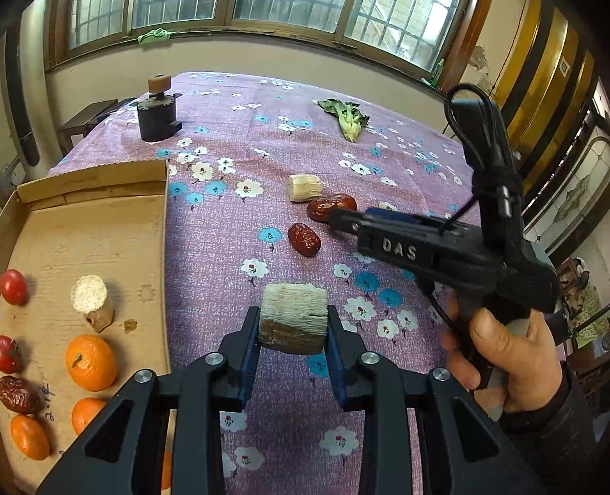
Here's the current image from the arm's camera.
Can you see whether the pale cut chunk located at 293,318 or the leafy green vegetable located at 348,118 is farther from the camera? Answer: The leafy green vegetable
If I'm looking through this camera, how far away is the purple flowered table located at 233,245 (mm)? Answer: 195mm
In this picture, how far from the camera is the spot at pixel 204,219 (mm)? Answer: 204mm
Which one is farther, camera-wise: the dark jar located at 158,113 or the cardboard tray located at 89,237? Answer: The dark jar
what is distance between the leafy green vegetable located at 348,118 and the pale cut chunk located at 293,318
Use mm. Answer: 400mm
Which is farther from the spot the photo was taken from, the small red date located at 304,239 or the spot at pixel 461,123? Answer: The small red date located at 304,239
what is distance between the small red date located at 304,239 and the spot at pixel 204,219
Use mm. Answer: 92mm
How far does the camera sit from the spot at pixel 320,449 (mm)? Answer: 114mm
